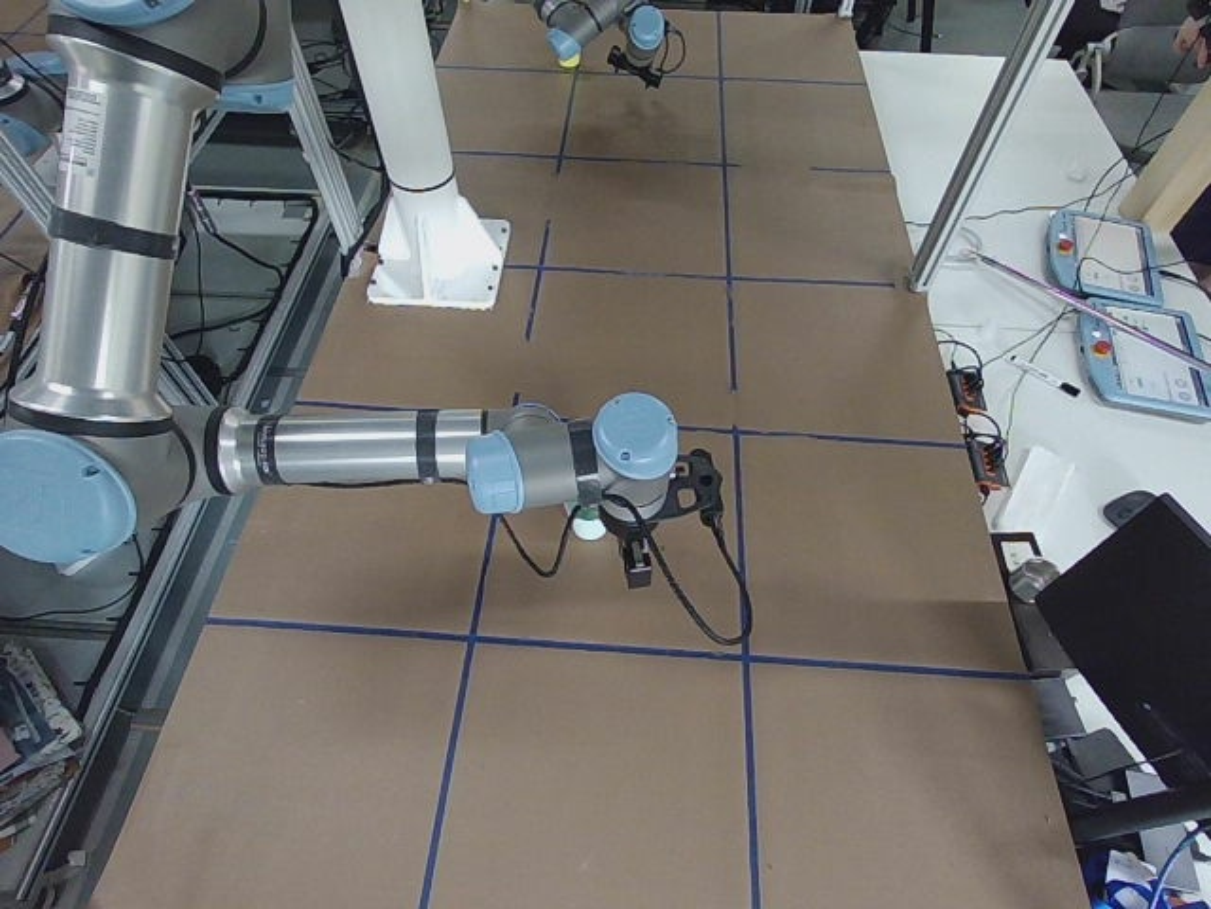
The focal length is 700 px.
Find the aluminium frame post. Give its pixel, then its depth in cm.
(982, 161), 118.4 cm
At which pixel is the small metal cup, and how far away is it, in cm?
(1030, 578), 108.8 cm
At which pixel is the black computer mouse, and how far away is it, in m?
(1123, 508), 1.225 m
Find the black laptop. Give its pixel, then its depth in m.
(1130, 623), 0.841 m
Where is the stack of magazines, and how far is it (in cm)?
(40, 737), 151.9 cm
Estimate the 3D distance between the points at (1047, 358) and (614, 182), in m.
1.03
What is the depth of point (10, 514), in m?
0.56
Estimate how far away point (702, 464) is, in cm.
77.2
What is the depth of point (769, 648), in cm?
101.6
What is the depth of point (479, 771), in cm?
92.3
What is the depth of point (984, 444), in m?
1.30
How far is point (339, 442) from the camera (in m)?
0.73
